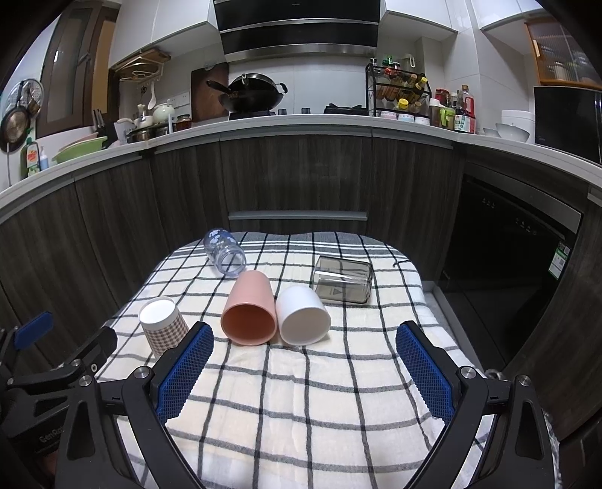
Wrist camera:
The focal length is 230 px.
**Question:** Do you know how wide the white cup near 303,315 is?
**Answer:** Approximately 6.2 cm.

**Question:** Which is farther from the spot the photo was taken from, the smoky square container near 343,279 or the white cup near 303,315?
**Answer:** The smoky square container.

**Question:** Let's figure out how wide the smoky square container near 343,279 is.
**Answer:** Approximately 9.3 cm.

